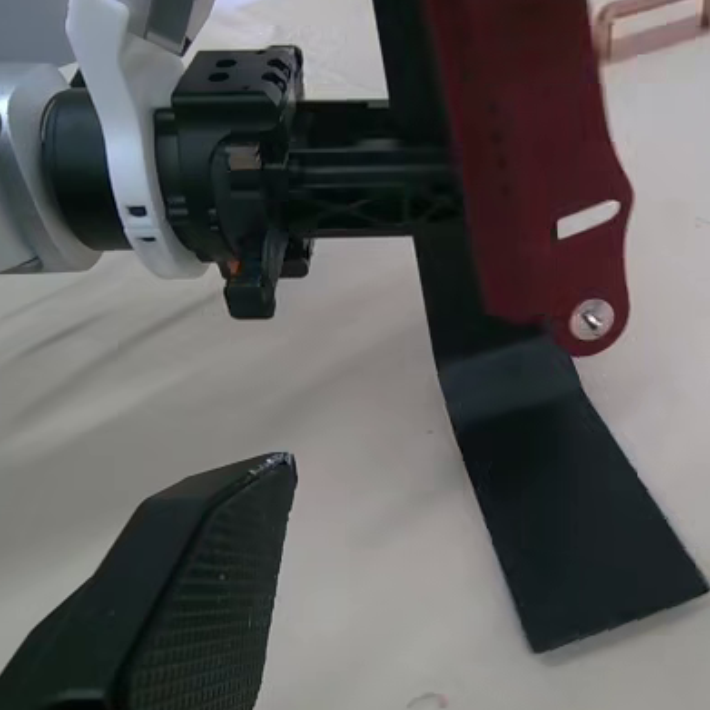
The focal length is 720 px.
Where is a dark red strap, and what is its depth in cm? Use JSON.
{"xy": [538, 162], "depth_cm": 15.1}
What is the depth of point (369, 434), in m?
0.258
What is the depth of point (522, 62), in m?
0.139
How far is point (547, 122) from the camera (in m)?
0.147
